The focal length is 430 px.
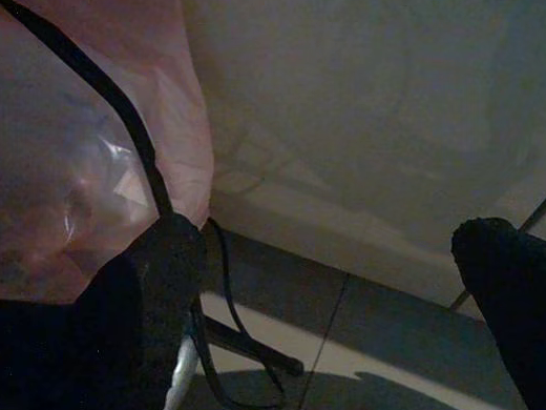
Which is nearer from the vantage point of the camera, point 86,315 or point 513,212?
point 86,315

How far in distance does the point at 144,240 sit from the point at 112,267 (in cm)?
1.0

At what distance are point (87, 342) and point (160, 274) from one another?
17mm

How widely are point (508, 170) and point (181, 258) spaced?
22.5 centimetres

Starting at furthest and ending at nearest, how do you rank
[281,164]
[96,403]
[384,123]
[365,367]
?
[365,367] → [281,164] → [384,123] → [96,403]

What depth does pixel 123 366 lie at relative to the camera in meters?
0.067

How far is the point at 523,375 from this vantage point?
0.073 metres

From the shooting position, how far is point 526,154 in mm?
229

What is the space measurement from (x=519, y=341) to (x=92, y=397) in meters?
0.072

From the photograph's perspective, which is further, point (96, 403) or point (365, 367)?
point (365, 367)

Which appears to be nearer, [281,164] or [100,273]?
[100,273]

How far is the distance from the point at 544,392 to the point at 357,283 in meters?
0.553

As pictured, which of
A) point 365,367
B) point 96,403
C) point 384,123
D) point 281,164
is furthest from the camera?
point 365,367

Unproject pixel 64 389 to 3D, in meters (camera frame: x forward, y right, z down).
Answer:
(0.064, -0.030, 0.027)

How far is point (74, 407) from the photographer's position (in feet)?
0.203

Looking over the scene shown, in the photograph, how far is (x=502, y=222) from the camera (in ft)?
0.297

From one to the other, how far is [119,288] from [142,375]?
0.59 inches

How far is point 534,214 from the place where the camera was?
26.9cm

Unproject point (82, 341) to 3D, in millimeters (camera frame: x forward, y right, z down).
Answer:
(69, -30, 22)

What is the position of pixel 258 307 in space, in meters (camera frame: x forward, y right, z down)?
(0.618, -0.019, 0.149)

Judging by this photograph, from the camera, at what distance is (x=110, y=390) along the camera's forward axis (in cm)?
6.4

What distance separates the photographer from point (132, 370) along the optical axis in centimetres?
6.7

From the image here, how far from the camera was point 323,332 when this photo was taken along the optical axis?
59.3 cm
